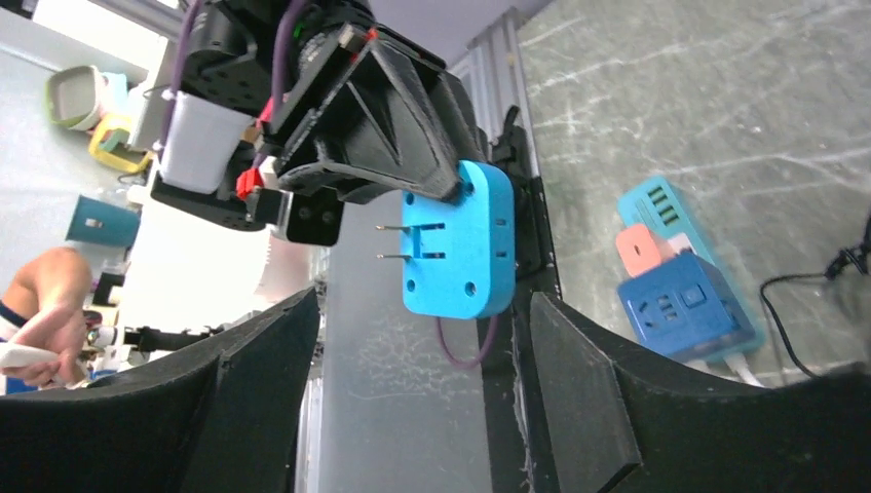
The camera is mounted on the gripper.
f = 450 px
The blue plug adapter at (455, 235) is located 4.2 centimeters from the end effector's fingertips.
